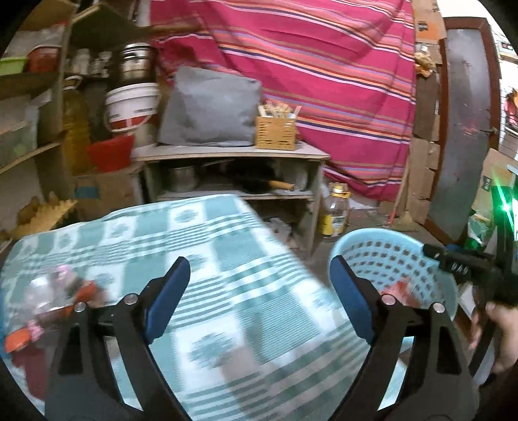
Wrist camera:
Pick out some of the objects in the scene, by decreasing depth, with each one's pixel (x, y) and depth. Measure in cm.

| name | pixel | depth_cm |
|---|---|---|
| cardboard box | [418, 209] | 128.7 |
| cardboard box | [424, 190] | 123.9 |
| cardboard box | [419, 150] | 121.5 |
| plastic oil bottle | [334, 217] | 108.4 |
| metal pot | [184, 179] | 85.3 |
| yellow woven basket | [272, 133] | 74.8 |
| white plastic bucket | [129, 108] | 71.6 |
| metal pot | [138, 60] | 62.2 |
| cardboard box | [98, 195] | 60.3 |
| light blue plastic basket | [382, 256] | 35.7 |

